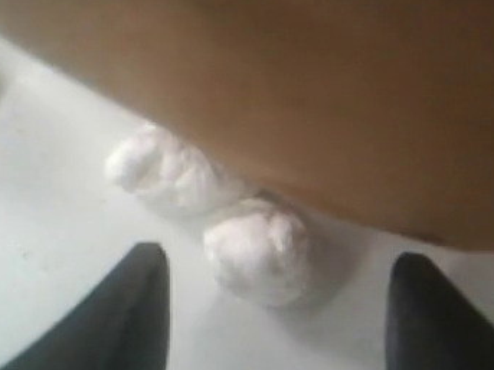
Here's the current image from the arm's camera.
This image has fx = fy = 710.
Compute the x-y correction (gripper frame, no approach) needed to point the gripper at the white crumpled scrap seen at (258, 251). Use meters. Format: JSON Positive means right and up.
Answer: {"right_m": -0.004, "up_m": 0.002}
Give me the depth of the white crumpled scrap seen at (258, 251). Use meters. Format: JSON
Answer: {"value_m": 0.131}
